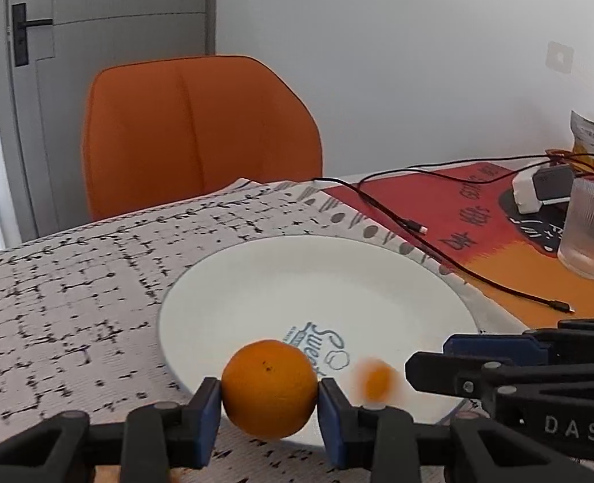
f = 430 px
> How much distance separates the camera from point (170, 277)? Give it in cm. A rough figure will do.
35 centimetres or so.
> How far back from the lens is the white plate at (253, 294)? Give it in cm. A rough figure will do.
Roughly 31 centimetres.
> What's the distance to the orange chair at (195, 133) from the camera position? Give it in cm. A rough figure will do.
The camera is 77 centimetres from the orange chair at (195, 133).
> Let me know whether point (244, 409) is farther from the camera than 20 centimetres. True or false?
false
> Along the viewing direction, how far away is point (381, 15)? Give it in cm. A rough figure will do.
It's 96 centimetres away.
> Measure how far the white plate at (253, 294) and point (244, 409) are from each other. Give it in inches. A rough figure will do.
They're about 7 inches apart.
